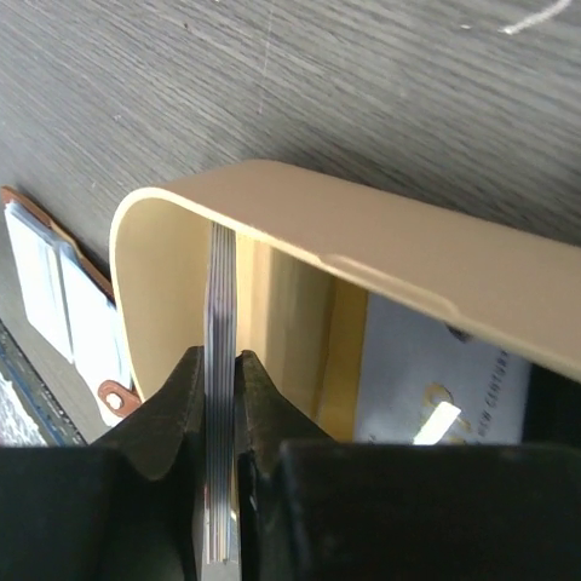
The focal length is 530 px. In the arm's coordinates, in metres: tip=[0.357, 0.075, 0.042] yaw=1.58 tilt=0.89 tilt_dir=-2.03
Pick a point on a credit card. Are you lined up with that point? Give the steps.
Credit card: pixel (220, 291)
Going straight down, the gripper lands at: (301, 316)
Offset right in the image ≈ 0.012 m, after correcting for the viewing angle (in raw pixels, the point is left of the landing spot)
Offset up in the image ≈ 0.031 m
Image right, in the arm's axes = (cos(yaw), sin(yaw)) = (cos(1.58), sin(1.58)) = (-0.009, 1.000)
Image up, in the arm's axes = (-sin(yaw), cos(yaw)) = (-1.000, -0.009)
Move = offset right * image right + offset up * image up = 0.012 * (-0.009, 1.000) + 0.031 * (-1.000, -0.009) = (-0.031, 0.012) m
Target = tip + move = (0.357, 0.075) + (-0.031, 0.012) = (0.326, 0.087) m
Distance to move = sqrt((-0.031)^2 + 0.012^2) = 0.033 m
Lined up (within 0.02 m)? 0.033 >= 0.02, so no
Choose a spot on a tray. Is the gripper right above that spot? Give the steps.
Tray: pixel (473, 285)
Going straight down, the gripper lands at: (301, 316)
Offset right in the image ≈ 0.064 m
Offset up in the image ≈ 0.050 m
Image right, in the arm's axes = (cos(yaw), sin(yaw)) = (cos(1.58), sin(1.58)) = (-0.009, 1.000)
Image up, in the arm's axes = (-sin(yaw), cos(yaw)) = (-1.000, -0.009)
Move = offset right * image right + offset up * image up = 0.064 * (-0.009, 1.000) + 0.050 * (-1.000, -0.009) = (-0.051, 0.064) m
Target = tip + move = (0.357, 0.075) + (-0.051, 0.064) = (0.306, 0.139) m
Distance to move = sqrt((-0.051)^2 + 0.064^2) = 0.082 m
Lined up (within 0.02 m)? 0.082 >= 0.02, so no
